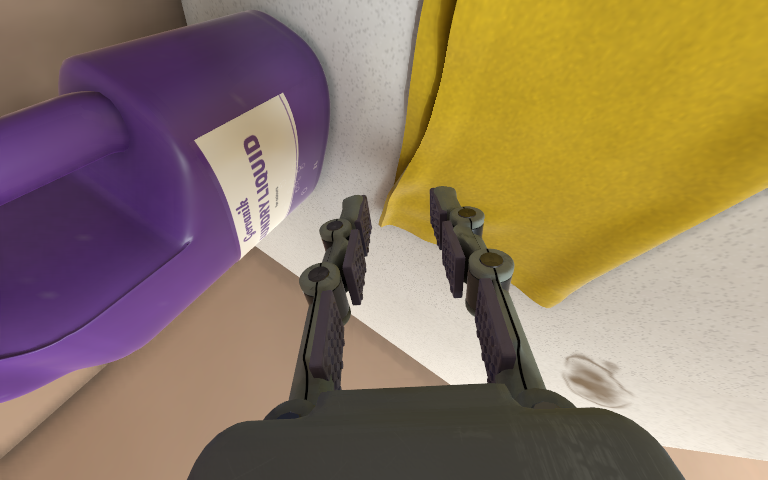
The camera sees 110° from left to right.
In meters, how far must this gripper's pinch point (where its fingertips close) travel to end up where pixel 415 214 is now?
0.090

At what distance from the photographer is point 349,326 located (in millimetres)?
554

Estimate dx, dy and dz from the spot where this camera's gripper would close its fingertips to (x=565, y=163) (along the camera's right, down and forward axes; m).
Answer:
(0.089, -0.034, 0.006)

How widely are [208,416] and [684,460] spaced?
1.073m

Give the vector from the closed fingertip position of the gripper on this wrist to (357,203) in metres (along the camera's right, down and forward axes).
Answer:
(-0.022, -0.012, 0.000)

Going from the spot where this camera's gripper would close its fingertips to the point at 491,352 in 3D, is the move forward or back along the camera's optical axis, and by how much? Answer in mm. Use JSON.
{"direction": "back", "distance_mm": 63}

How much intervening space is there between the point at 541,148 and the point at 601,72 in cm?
3.9

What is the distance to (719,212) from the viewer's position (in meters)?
0.124

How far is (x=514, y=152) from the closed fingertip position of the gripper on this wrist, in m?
0.080

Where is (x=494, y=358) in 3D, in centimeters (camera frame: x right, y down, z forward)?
(2.9, 3.2, 7.2)

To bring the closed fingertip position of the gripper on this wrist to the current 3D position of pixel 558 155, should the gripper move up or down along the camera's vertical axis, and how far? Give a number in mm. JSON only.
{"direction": "up", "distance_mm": 38}

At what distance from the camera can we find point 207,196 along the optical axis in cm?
14.2

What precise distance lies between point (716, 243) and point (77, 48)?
397 mm

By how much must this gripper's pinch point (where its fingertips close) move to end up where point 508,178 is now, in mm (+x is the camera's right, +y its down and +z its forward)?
(68, -31, 27)

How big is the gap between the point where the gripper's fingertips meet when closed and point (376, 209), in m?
0.128

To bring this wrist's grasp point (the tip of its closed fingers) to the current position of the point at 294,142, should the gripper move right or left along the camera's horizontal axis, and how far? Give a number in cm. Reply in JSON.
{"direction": "left", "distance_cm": 6.9}

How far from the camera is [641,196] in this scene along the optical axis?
0.454 feet

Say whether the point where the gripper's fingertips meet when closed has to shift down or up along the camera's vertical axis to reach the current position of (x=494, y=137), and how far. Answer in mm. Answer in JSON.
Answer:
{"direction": "up", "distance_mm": 51}

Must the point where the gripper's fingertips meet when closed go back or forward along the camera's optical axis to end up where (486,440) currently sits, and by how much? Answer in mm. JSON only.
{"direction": "back", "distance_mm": 98}

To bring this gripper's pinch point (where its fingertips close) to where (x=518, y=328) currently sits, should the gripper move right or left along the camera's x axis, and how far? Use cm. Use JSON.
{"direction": "right", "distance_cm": 3.0}
